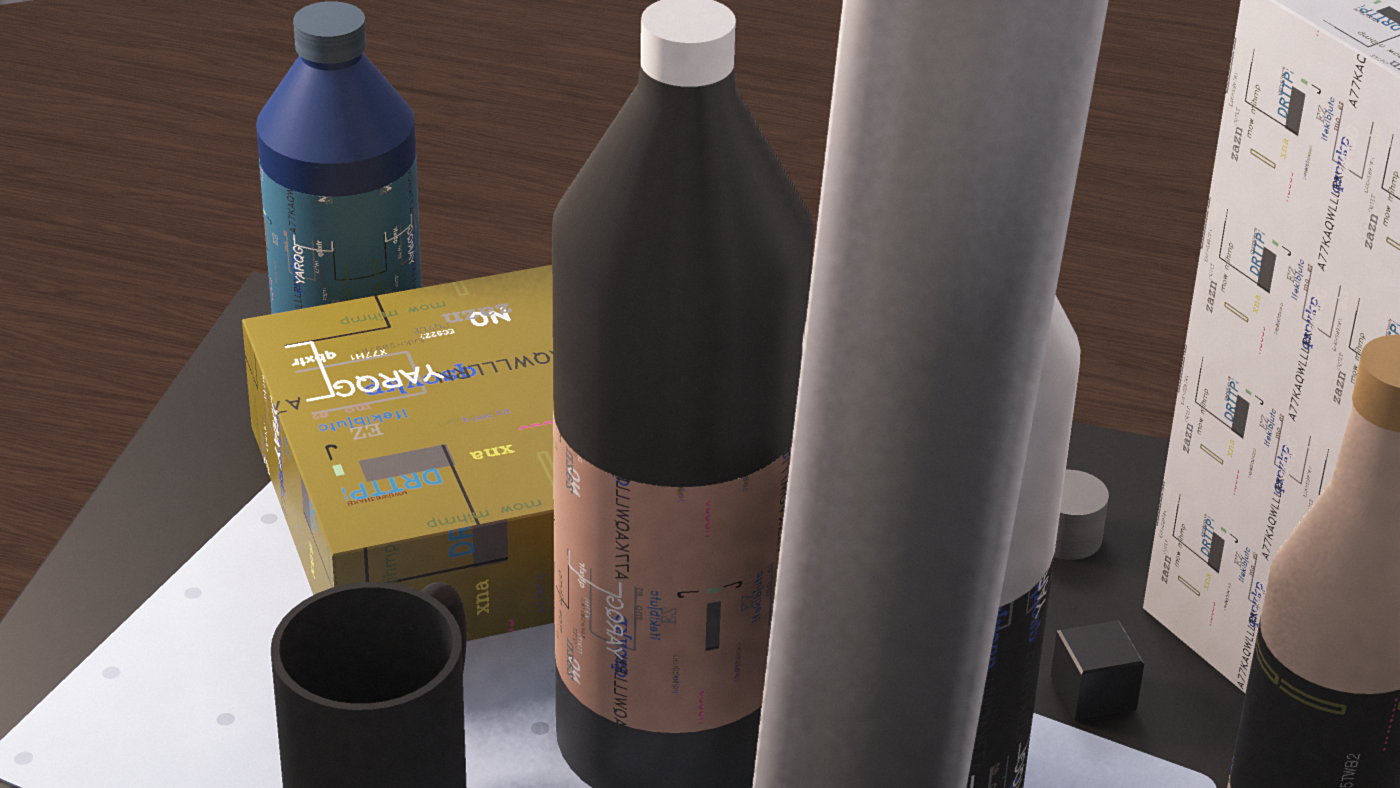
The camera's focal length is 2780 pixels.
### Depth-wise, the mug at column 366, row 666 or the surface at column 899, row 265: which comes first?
The surface at column 899, row 265, I think.

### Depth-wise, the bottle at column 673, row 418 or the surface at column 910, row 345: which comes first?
The surface at column 910, row 345, I think.

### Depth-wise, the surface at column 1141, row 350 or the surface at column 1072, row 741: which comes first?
The surface at column 1072, row 741, I think.

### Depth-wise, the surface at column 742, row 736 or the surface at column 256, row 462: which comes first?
The surface at column 742, row 736, I think.

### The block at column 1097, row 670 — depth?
The camera is 1071 millimetres from the block at column 1097, row 670.

